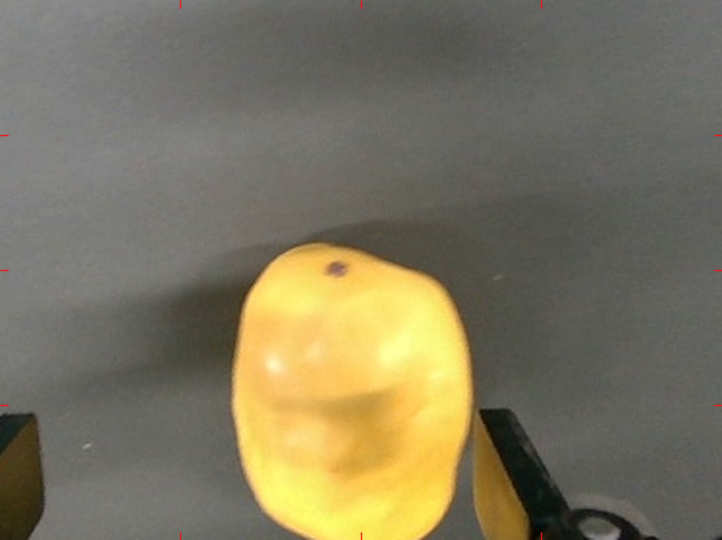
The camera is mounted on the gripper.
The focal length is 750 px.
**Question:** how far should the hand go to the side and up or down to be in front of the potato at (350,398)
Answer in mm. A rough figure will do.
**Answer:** I'd say 20 mm to the right and 15 mm up.

